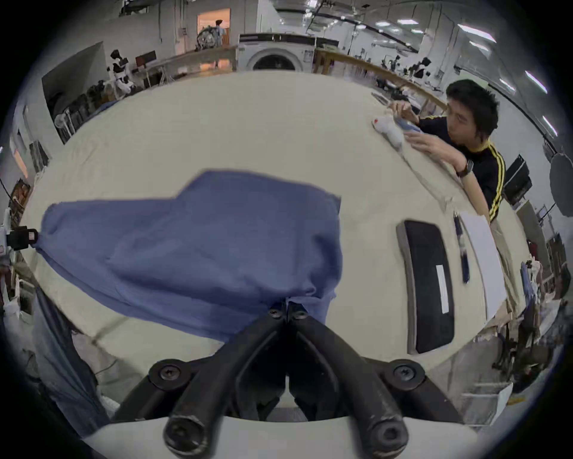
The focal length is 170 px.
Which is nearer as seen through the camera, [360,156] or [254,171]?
[254,171]

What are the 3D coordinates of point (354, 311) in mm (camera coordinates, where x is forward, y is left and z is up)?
(140, -64, -77)

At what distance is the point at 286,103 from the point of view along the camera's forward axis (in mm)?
360

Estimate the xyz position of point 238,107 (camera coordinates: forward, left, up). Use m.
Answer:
(0.332, 0.116, 0.294)

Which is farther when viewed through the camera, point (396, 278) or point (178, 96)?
point (178, 96)

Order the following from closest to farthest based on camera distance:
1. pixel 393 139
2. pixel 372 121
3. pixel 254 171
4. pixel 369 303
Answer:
1. pixel 369 303
2. pixel 254 171
3. pixel 393 139
4. pixel 372 121

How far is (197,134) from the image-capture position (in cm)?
26.4

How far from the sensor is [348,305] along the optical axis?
14.3 centimetres

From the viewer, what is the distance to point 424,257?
159 millimetres

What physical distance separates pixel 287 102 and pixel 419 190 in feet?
1.228

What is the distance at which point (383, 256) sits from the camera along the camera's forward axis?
16.9cm

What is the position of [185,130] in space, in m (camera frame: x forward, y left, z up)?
(0.273, 0.209, 0.207)

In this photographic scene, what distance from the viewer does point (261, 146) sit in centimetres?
24.9

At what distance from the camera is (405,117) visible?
39.4 cm

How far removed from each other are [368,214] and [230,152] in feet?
0.716

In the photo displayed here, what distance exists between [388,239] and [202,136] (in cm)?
34.4

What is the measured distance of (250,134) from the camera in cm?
26.8

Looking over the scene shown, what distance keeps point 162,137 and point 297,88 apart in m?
0.460

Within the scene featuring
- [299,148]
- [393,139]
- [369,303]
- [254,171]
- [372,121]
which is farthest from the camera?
[372,121]

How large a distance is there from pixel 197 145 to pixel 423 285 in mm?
387

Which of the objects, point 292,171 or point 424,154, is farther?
point 424,154

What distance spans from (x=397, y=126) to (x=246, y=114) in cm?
46.1

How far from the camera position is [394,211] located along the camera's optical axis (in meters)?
0.204
